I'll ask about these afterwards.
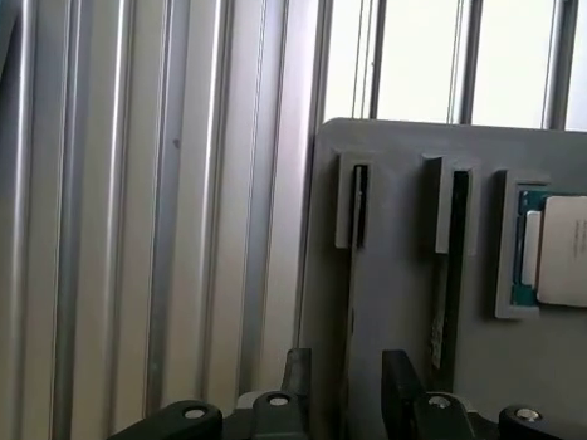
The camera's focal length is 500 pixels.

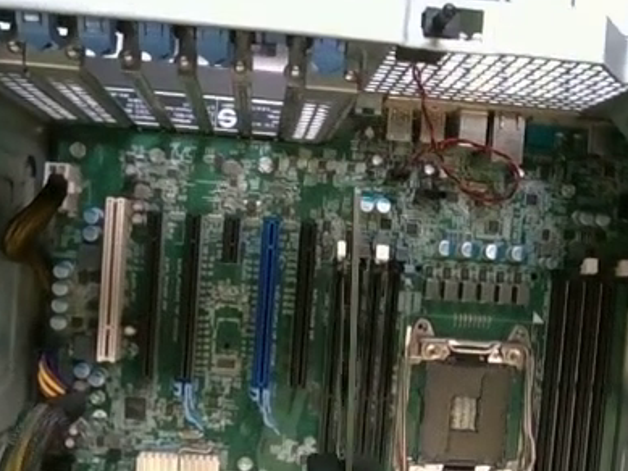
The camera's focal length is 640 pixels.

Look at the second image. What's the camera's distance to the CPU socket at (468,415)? Roughly 35.7 cm from the viewpoint.
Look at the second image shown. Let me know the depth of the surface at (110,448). 33.5 cm from the camera.
